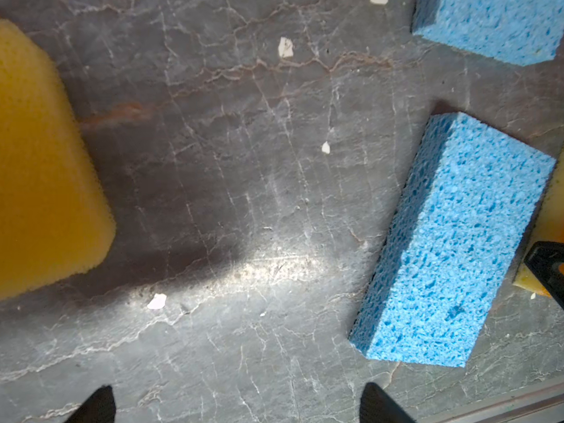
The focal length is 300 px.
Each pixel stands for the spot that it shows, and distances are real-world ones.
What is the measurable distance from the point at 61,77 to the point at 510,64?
21.3cm

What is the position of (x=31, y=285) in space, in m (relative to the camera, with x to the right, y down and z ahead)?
(-0.080, 0.022, 0.084)

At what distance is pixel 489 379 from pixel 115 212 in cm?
27.7

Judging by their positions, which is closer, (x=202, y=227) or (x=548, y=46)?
(x=202, y=227)

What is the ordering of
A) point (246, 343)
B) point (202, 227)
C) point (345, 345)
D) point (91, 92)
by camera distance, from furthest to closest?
point (345, 345)
point (246, 343)
point (202, 227)
point (91, 92)

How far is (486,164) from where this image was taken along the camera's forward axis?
16.6 centimetres

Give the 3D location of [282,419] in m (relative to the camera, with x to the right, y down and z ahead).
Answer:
(-0.001, 0.113, 0.170)

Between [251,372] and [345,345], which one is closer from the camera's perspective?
[251,372]

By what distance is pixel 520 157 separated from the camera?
17.5cm

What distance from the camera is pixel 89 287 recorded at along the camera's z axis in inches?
4.50

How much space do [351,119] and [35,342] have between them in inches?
6.57

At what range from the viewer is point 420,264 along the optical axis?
16.4cm

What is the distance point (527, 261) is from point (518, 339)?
0.231ft

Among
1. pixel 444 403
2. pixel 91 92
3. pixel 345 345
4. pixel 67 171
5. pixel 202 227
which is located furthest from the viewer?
pixel 444 403

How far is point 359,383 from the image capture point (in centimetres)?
18.8

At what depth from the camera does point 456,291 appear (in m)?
0.179

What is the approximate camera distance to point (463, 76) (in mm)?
170

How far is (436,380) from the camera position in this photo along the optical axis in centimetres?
21.6

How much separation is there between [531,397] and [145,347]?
1.005 ft

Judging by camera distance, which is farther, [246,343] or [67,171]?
[246,343]

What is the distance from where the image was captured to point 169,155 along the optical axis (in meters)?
0.118

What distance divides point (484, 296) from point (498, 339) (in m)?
0.070

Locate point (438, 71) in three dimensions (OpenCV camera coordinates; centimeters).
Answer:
(7.4, -6.3, 16.3)
